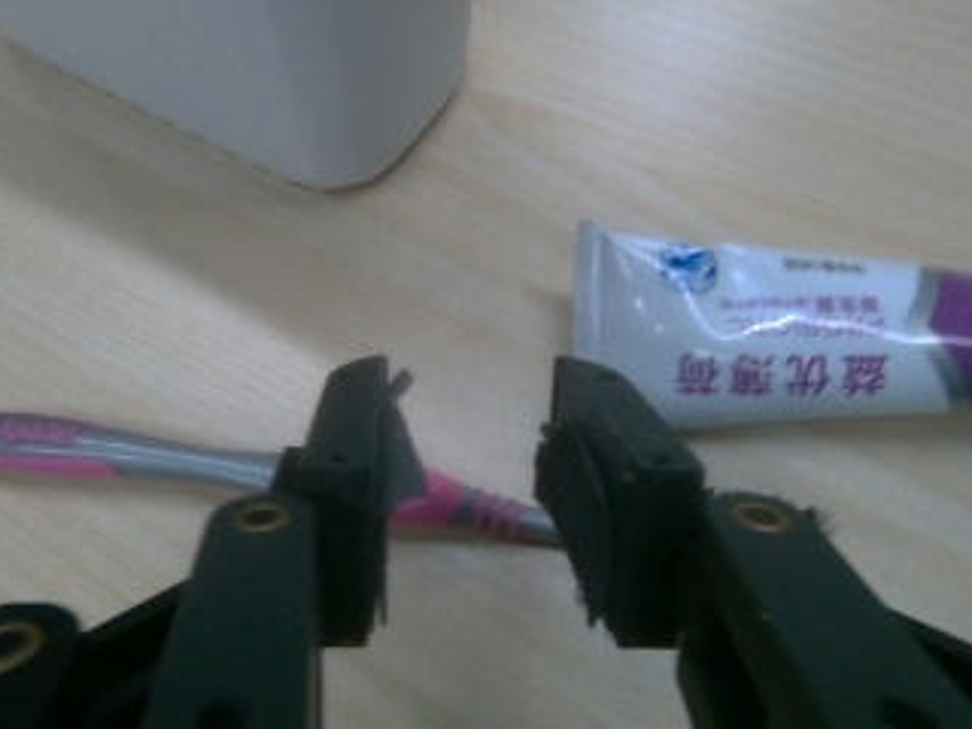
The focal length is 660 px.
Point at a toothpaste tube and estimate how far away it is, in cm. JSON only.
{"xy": [757, 335], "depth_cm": 12.9}
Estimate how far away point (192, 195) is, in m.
0.17
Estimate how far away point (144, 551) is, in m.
0.14
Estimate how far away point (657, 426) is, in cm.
8.0
